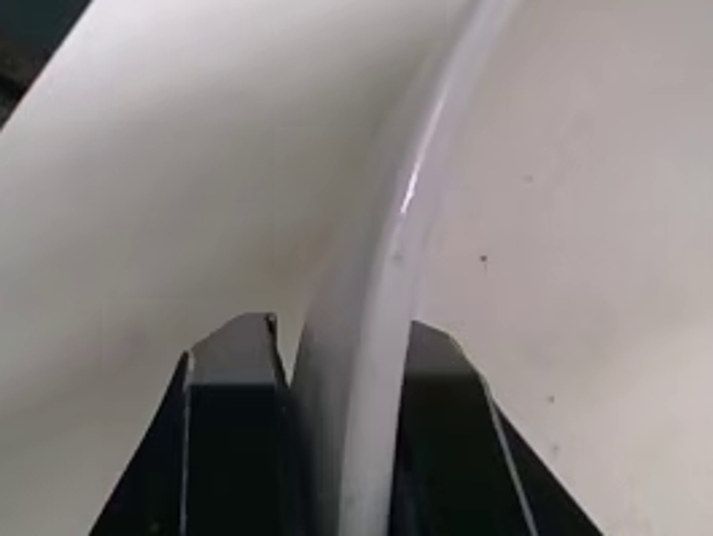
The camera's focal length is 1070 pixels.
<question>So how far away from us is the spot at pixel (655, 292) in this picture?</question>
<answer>0.139 meters or so.</answer>
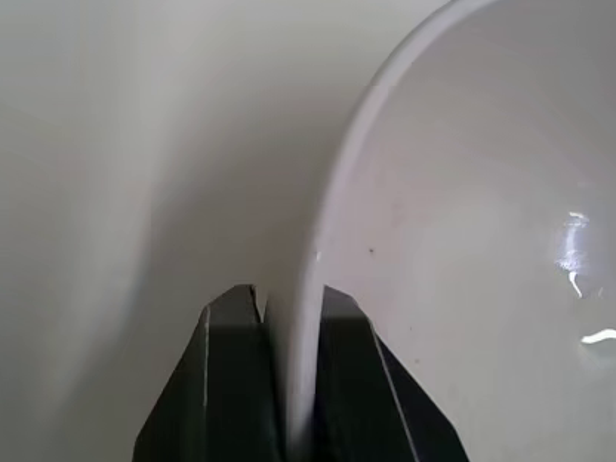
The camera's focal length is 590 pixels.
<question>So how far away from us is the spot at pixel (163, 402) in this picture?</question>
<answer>0.063 meters or so.</answer>
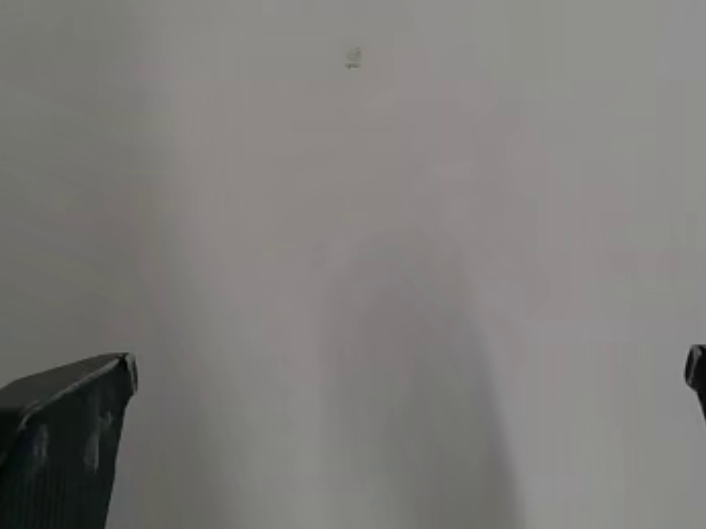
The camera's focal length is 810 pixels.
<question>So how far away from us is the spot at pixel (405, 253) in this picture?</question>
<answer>0.152 meters or so.</answer>
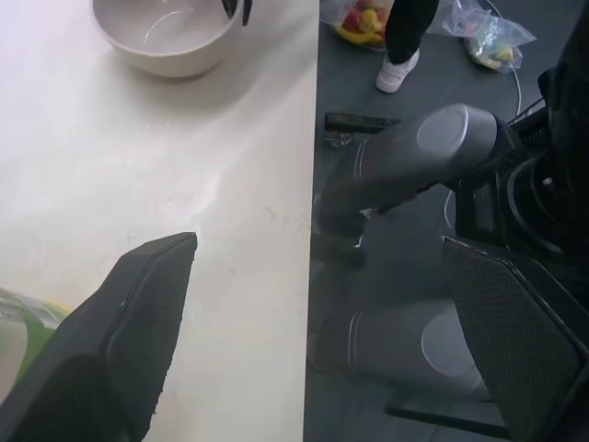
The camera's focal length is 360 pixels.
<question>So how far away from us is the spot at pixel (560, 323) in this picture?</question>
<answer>0.062 meters or so.</answer>
